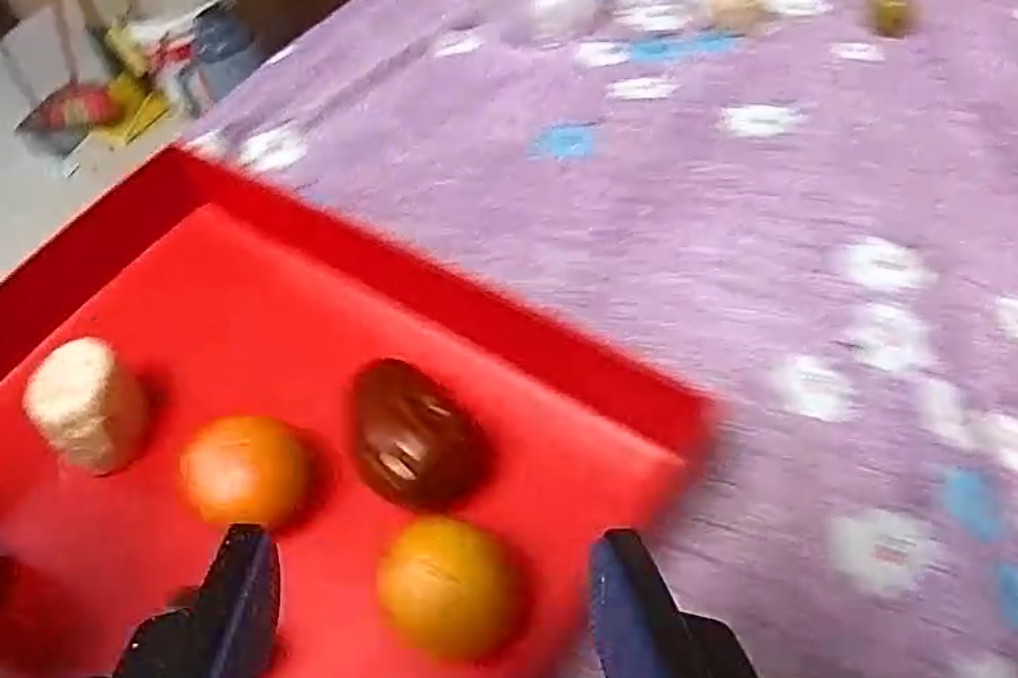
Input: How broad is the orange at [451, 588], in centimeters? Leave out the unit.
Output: 3.4
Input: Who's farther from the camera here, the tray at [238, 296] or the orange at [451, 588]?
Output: tray
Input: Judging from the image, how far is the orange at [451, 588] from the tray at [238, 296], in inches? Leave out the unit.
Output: 6.1
